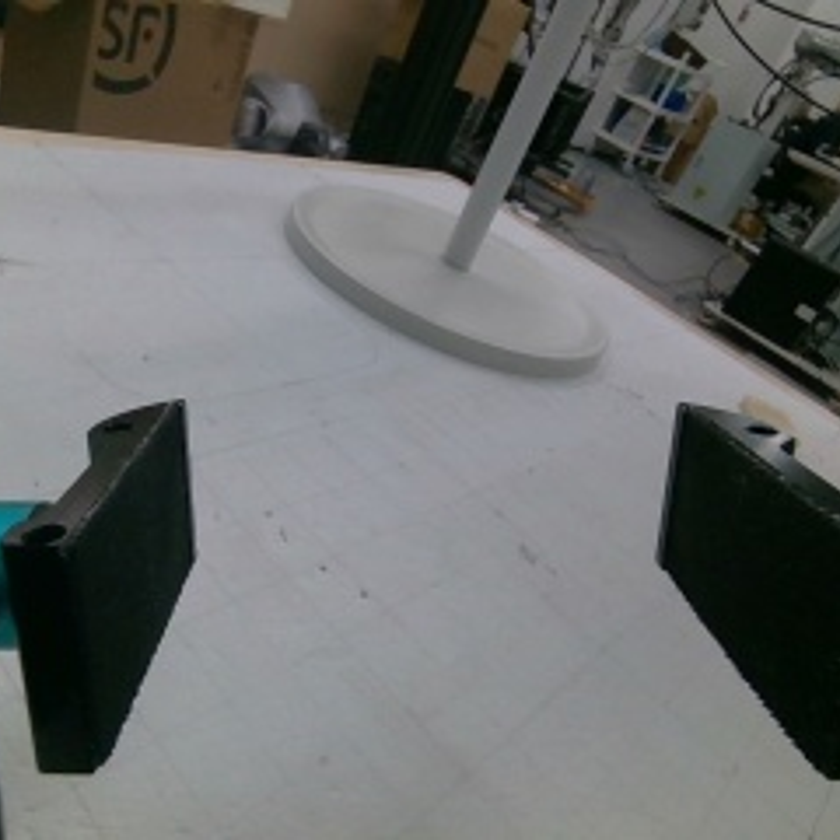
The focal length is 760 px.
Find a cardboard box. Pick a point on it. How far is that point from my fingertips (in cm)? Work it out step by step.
Where the fingertips would meet: at (422, 469), depth ≈ 11.4 cm
Cardboard box: at (124, 68), depth ≈ 166.5 cm
Ahead = object depth - fingertip depth = 166.5 - 11.4 = 155.1 cm
Right of the fingertips ≈ -52.4 cm
Down from the fingertips ≈ -78.0 cm
Straight-line distance = √(ahead² + right² + down²) = √(155.1² + (-52.4)² + (-78.0)²) = 181.3 cm
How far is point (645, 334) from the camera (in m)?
0.537
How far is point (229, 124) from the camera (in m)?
2.020
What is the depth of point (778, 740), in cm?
23.9
